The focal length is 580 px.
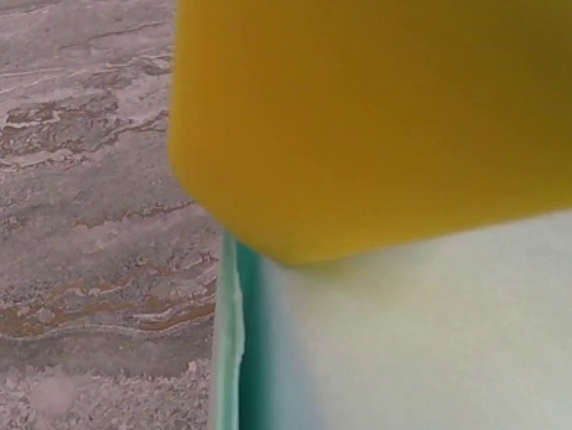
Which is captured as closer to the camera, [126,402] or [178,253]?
[126,402]

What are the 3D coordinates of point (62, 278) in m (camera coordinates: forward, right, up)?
(0.180, -0.073, -0.020)

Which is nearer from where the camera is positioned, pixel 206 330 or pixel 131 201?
pixel 206 330

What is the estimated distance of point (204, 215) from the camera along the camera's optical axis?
0.21 meters

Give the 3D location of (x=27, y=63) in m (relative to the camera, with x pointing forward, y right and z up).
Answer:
(0.279, -0.128, 0.075)

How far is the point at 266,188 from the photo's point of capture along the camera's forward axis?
0.158 feet

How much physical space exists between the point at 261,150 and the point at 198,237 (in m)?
0.16

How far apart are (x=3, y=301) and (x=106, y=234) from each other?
0.142 feet

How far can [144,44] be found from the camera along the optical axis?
0.31m

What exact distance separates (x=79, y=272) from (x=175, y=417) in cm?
6.2

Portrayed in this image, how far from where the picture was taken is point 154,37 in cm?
32.0

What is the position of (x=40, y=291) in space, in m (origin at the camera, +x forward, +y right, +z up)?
(0.174, -0.078, -0.024)

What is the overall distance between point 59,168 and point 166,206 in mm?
48

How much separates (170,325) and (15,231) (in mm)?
68

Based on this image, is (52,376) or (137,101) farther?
(137,101)

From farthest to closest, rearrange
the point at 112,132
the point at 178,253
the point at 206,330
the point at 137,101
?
the point at 137,101 → the point at 112,132 → the point at 178,253 → the point at 206,330

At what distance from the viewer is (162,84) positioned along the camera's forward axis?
11.12 inches

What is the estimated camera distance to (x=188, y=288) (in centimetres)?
18.6

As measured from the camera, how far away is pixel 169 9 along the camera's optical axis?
0.35 m

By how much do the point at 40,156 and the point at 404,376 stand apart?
209 mm

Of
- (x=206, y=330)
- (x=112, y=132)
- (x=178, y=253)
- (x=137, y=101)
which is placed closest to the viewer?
(x=206, y=330)

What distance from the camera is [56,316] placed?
16.8cm

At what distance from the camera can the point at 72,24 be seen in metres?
0.32
